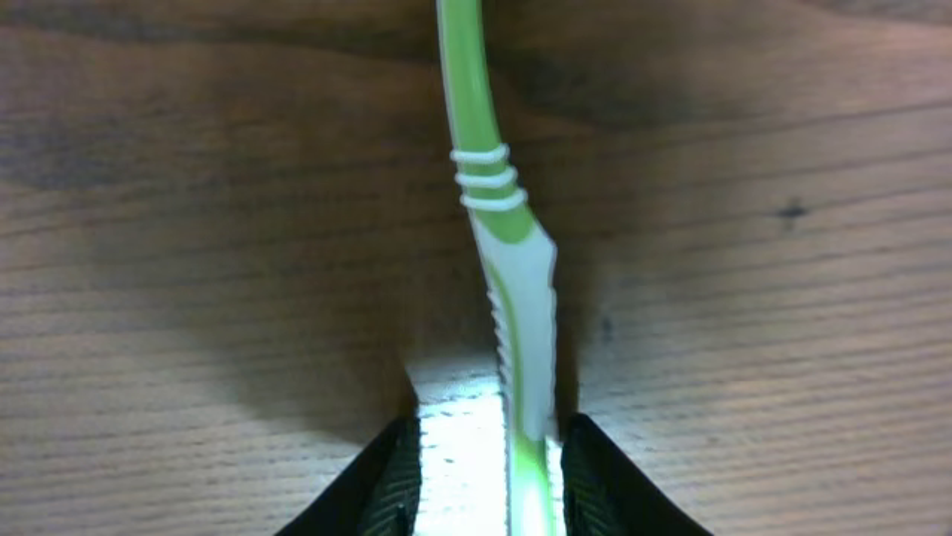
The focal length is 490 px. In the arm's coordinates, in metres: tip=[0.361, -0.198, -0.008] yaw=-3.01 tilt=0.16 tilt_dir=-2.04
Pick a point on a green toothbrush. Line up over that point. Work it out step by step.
Green toothbrush: at (513, 243)
Going straight down, the gripper lands at: (474, 435)
Error right in the picture ≈ 0.007 m
Error up in the picture ≈ 0.042 m
Picture right, in the arm's axes = (cos(yaw), sin(yaw)) = (cos(-3.01), sin(-3.01)) = (-0.991, -0.131)
Picture up, in the arm's axes = (-sin(yaw), cos(yaw)) = (0.131, -0.991)
Move = error right × picture right + error up × picture up = 0.007 × (-0.991, -0.131) + 0.042 × (0.131, -0.991) = (-0.001, -0.043) m
Target = tip + move = (0.361, -0.198) + (-0.001, -0.043) = (0.360, -0.241) m
Distance to move = √((-0.001)² + (-0.043)²) = 0.043 m
Lined up before moving (within 0.02 m)? 0.043 ≥ 0.02, so no
